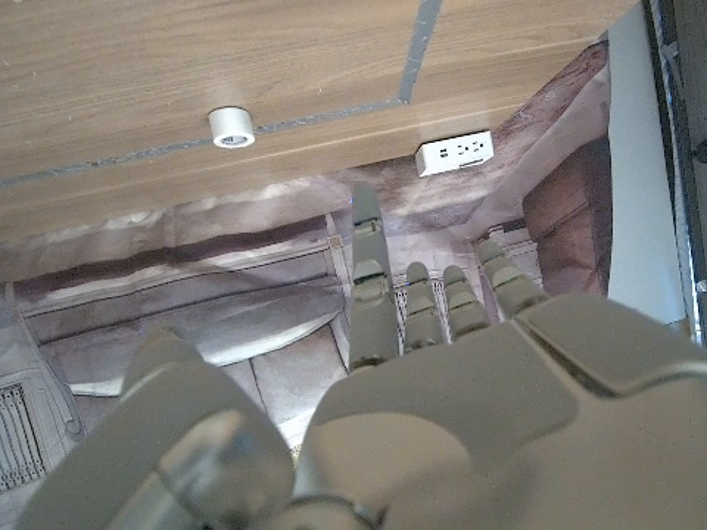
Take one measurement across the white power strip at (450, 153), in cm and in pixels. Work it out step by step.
Real size ≈ 14.6 cm
Opposite edges: (417, 161), (492, 145)
Size in the image = √((492 - 417)² + (161 - 145)²) = 77 px
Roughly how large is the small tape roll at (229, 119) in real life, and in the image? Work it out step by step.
Real size ≈ 4.1 cm
Opposite edges: (227, 108), (236, 148)
Size in the image = √((236 - 227)² + (148 - 108)²) = 41 px
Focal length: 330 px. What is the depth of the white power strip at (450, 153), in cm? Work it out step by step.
Depth = focal length × real size / size in the image = 330 × 14.6 / 77 = 62.6 cm
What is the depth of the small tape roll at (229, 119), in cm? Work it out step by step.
Depth = focal length × real size / size in the image = 330 × 4.1 / 41 = 33.0 cm
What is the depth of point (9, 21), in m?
0.185
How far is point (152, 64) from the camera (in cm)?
24.4
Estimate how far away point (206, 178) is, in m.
0.536
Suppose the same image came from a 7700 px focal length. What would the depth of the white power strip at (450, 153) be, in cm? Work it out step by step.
Depth = focal length × real size / size in the image = 7700 × 14.6 / 77 = 1460.0 cm
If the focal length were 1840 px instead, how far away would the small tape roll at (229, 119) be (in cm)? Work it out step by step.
Depth = focal length × real size / size in the image = 1840 × 4.1 / 41 = 184.0 cm
